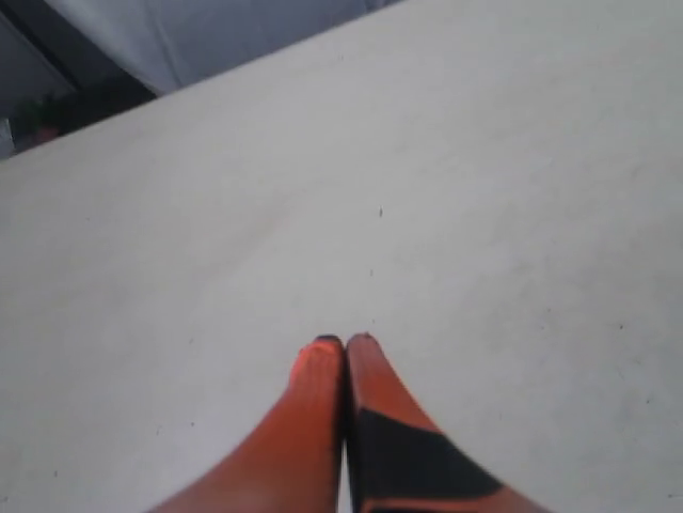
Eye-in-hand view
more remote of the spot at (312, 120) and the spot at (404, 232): The spot at (312, 120)
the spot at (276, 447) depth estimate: 73 mm
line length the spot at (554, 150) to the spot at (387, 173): 139 mm
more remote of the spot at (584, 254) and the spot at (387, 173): The spot at (387, 173)
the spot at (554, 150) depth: 439 mm
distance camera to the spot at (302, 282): 441 mm
